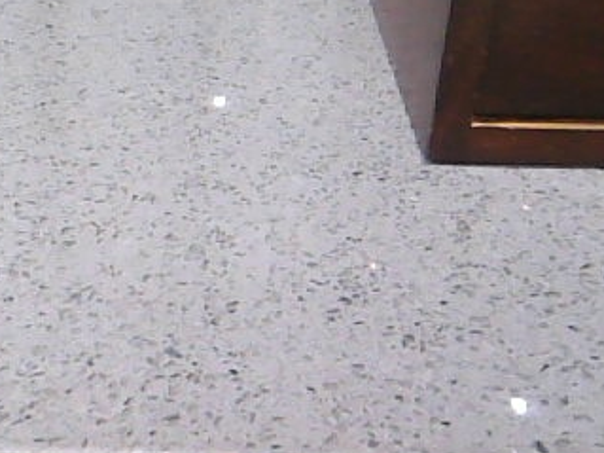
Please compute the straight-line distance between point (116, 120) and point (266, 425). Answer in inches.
5.8
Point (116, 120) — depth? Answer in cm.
30.7
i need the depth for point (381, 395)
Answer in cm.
20.4
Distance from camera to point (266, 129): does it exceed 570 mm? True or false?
false
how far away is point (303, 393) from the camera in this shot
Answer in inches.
8.0
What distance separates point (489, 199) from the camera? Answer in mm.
273
